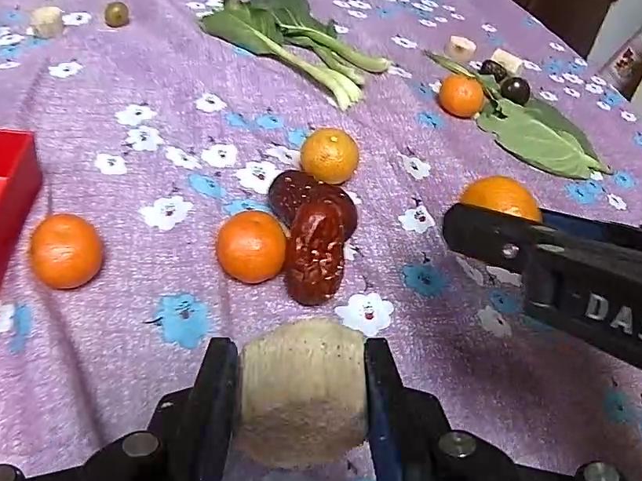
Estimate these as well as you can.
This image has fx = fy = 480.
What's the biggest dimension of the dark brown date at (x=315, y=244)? 46 millimeters
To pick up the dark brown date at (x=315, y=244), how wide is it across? 25 millimeters
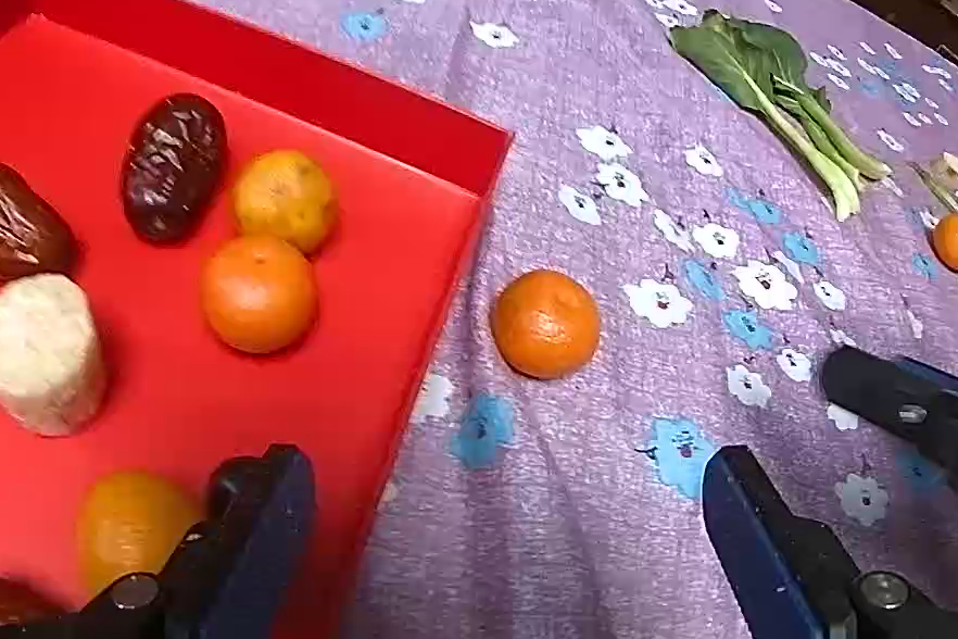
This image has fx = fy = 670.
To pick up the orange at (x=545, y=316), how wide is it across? 33 millimeters
